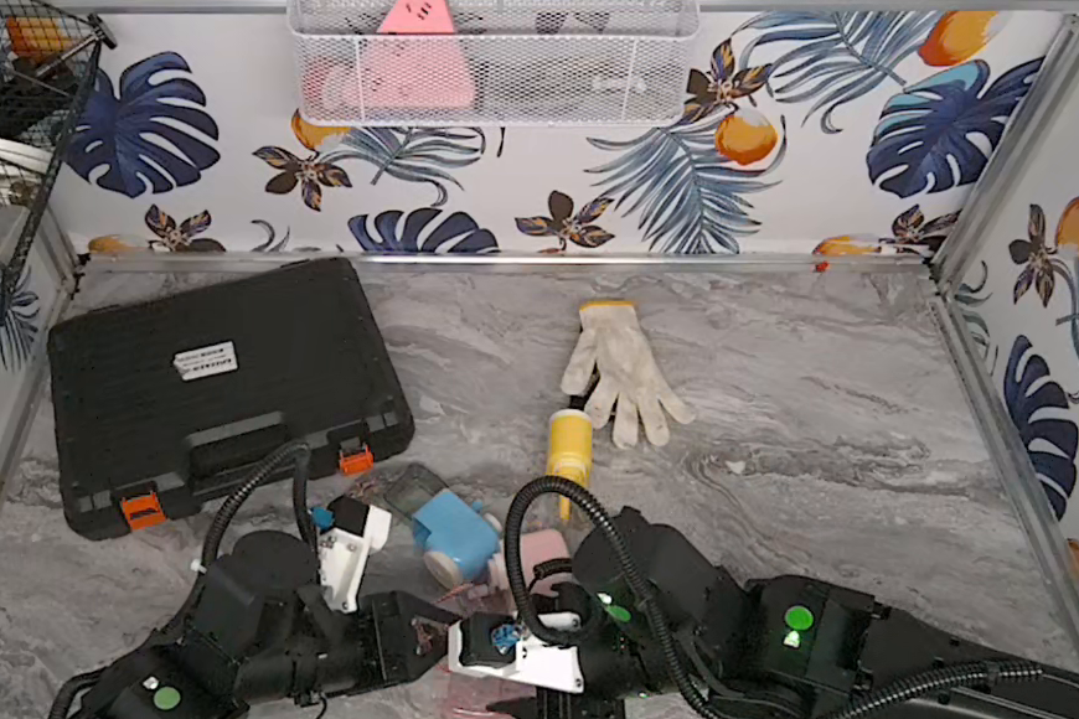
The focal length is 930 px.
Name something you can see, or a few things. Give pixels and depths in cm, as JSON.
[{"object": "white knit work glove", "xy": [630, 386], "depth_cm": 108.2}, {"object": "pink triangular object", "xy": [416, 60], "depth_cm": 92.3}, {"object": "black plastic tool case", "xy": [168, 398], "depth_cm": 101.5}]
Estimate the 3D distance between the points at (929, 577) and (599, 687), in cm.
52.3
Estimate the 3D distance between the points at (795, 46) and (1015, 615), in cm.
64.1
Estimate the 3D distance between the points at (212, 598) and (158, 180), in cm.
75.1
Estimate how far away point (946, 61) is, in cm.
104.1
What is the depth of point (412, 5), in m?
0.905
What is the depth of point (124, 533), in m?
0.958
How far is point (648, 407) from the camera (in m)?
1.081
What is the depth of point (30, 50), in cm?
98.3
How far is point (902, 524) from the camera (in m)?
1.000
